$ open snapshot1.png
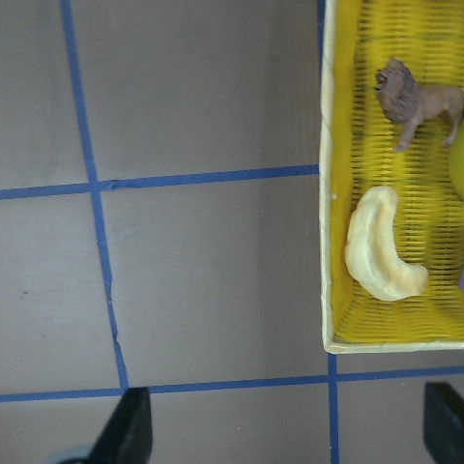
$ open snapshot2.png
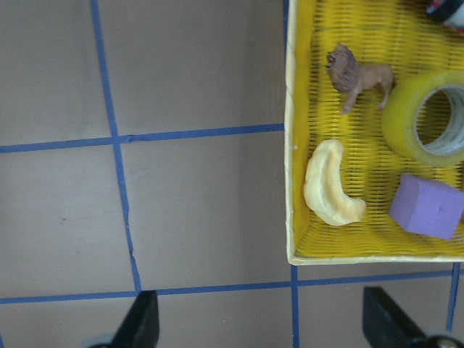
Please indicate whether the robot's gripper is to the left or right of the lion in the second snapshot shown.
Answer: left
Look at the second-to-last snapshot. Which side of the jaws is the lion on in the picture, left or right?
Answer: right
